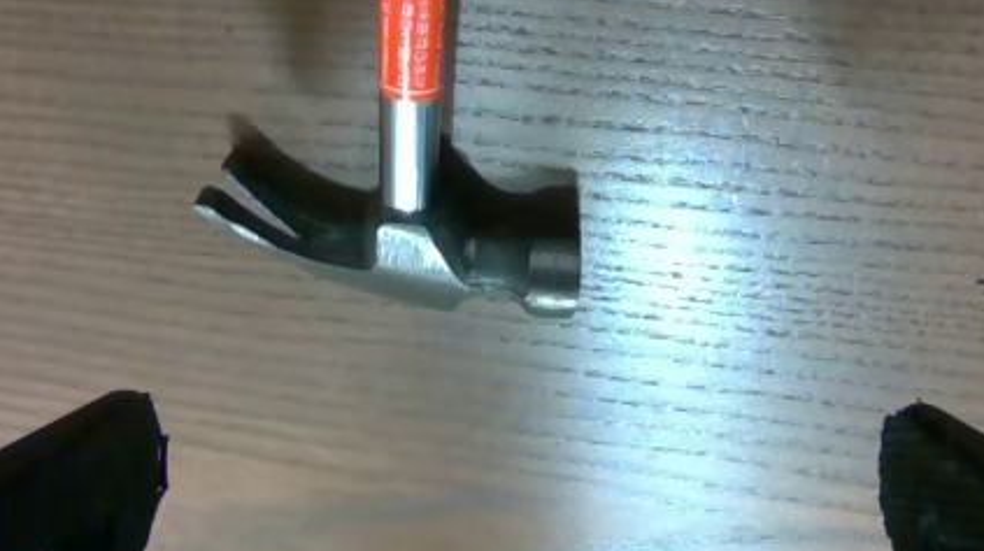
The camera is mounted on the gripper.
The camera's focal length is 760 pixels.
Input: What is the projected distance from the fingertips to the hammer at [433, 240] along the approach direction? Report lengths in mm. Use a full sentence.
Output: The forward offset of the hammer at [433, 240] from the gripper's fingertips along the gripper's pointing direction is 38 mm.
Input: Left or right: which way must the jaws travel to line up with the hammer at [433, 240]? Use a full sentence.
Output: Aligning the TCP with the hammer at [433, 240] requires a shift to the left.
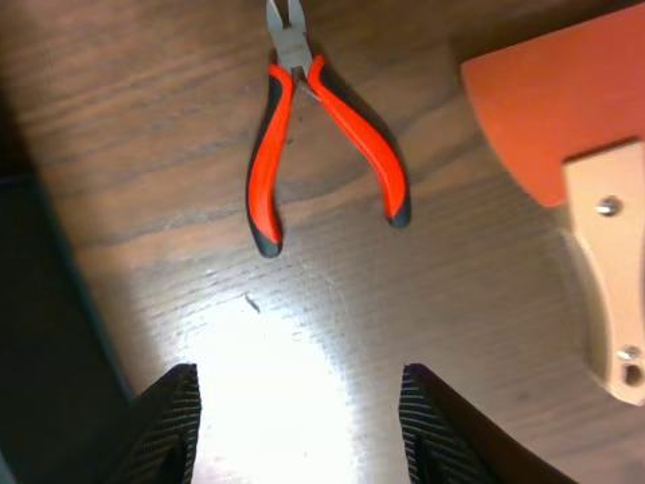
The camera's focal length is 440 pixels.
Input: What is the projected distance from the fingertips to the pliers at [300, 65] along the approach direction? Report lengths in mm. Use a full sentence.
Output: The forward offset of the pliers at [300, 65] from the gripper's fingertips along the gripper's pointing direction is 126 mm.
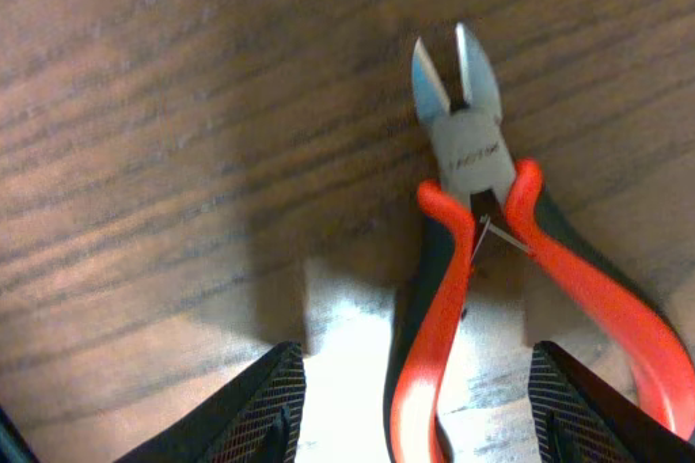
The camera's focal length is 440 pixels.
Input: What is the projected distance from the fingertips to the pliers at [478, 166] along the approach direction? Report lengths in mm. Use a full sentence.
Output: The forward offset of the pliers at [478, 166] from the gripper's fingertips along the gripper's pointing direction is 11 mm.
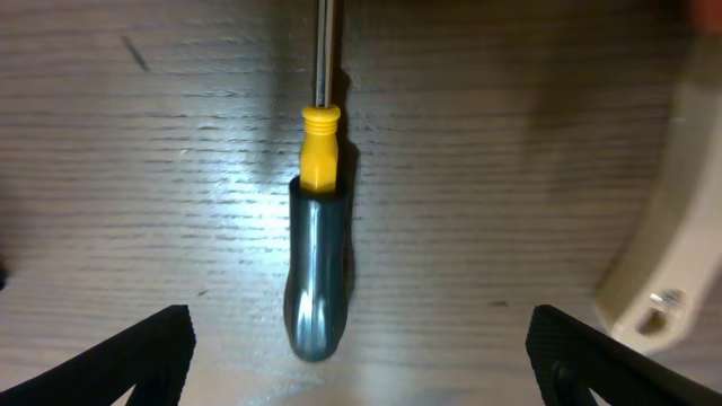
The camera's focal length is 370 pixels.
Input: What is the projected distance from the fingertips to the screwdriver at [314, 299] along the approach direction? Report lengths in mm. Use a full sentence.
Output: The forward offset of the screwdriver at [314, 299] from the gripper's fingertips along the gripper's pointing direction is 28 mm.
